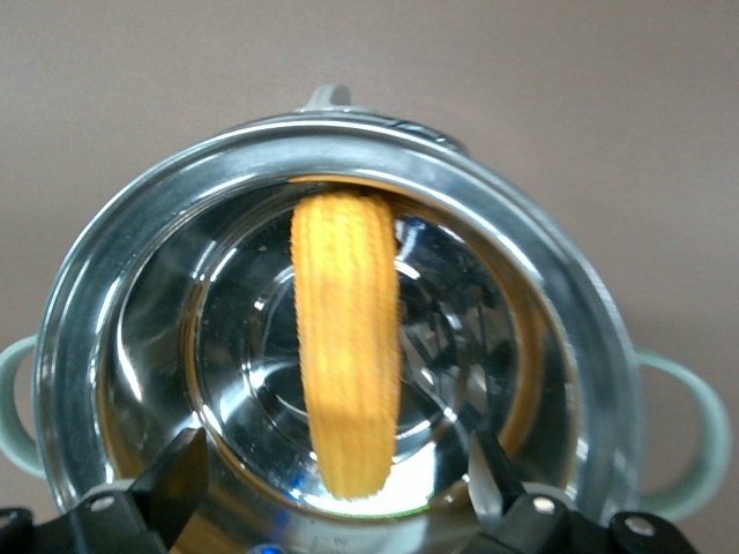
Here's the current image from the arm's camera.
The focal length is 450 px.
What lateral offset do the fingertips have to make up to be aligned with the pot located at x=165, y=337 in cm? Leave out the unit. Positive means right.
-9.1
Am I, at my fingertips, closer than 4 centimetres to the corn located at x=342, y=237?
Nope.
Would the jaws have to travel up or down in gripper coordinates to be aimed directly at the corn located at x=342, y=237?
up
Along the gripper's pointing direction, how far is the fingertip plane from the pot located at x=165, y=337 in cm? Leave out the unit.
6.1
